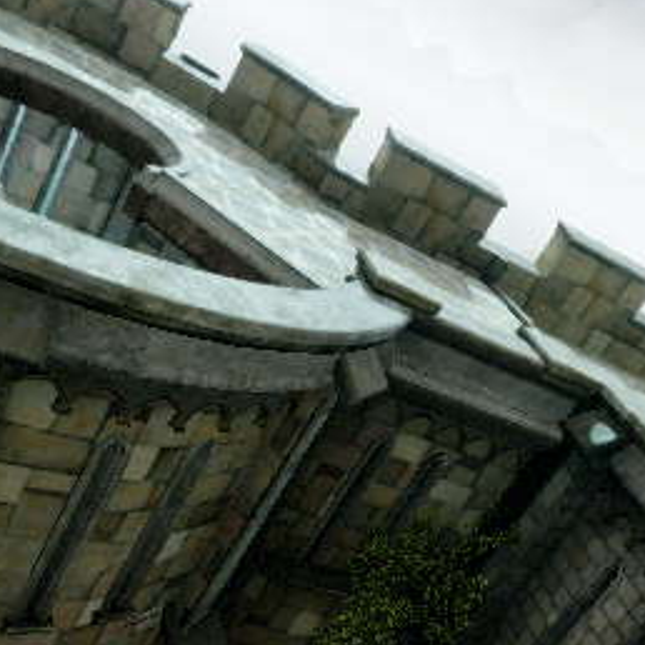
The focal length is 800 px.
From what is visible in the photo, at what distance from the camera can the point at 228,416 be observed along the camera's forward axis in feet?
26.5

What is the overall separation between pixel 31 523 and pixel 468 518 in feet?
23.2

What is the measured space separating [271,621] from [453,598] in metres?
2.92

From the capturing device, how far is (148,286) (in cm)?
656

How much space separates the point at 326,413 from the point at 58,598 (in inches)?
138

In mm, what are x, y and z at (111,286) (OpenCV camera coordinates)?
(-1625, -262, 6274)

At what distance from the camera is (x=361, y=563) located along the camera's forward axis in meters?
11.9

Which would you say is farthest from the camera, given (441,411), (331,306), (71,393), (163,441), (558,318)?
(558,318)

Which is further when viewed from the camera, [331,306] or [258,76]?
[258,76]

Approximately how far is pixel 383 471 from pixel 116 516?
181 inches

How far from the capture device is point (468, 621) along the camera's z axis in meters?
12.0

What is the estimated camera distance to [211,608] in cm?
1049

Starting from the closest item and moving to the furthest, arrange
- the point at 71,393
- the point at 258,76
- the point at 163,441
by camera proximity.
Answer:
1. the point at 71,393
2. the point at 163,441
3. the point at 258,76

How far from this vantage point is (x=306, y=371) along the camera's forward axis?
8227mm

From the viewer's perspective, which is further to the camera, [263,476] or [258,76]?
[258,76]

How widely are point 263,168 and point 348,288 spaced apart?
4.74 m

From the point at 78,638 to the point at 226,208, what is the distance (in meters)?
5.39

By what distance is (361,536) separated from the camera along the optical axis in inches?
477

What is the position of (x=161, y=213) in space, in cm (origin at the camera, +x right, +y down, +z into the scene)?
(-195, -129, 990)

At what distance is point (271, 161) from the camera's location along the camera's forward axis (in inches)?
554

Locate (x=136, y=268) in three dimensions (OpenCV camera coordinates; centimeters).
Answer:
(-154, -43, 674)

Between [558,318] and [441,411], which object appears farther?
[558,318]

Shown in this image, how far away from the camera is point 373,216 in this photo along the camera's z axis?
1361cm
